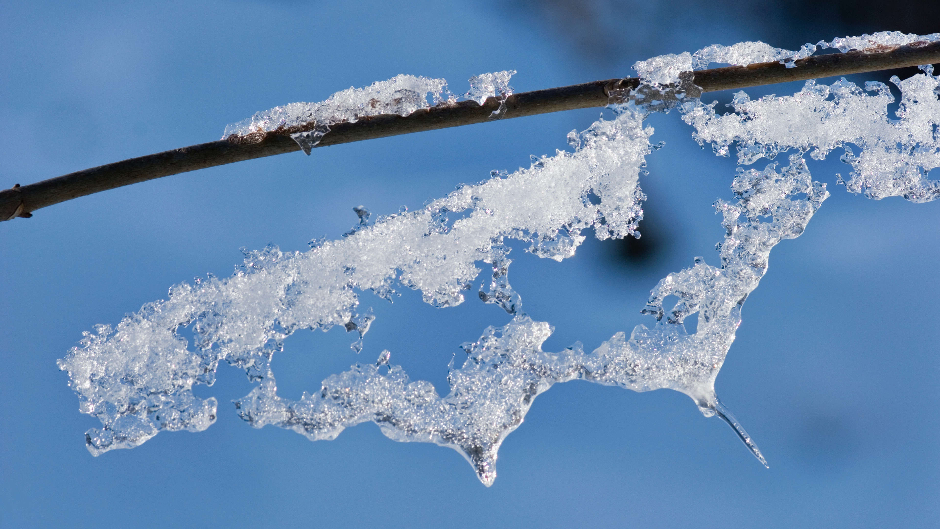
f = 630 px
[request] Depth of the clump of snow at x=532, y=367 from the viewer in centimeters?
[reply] 11.3
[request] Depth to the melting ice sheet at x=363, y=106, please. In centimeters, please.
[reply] 9.3
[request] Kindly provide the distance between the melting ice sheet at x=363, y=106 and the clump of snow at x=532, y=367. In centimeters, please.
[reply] 5.4
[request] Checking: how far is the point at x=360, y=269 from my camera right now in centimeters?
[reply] 10.5
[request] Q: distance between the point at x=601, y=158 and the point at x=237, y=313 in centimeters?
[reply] 6.6
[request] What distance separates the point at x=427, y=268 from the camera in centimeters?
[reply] 10.7
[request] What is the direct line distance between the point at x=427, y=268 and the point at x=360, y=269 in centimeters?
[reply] 1.1
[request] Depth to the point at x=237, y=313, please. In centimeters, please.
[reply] 10.4
